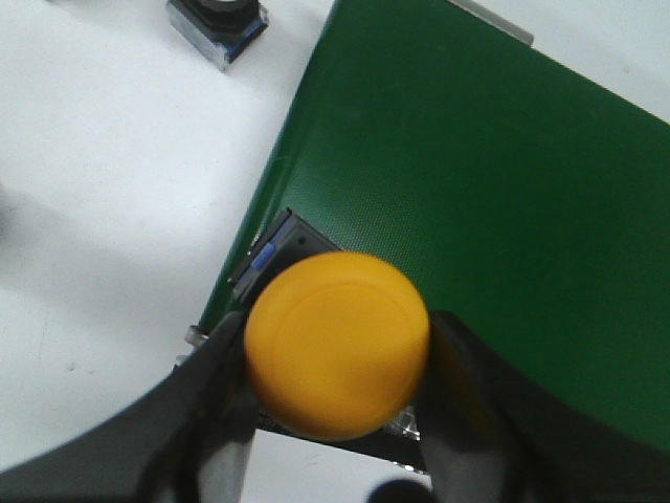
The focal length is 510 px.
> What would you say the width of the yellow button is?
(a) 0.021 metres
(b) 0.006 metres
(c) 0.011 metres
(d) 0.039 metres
(d) 0.039 metres
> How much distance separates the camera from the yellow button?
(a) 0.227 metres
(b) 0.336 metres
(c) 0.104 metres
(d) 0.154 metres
(c) 0.104 metres
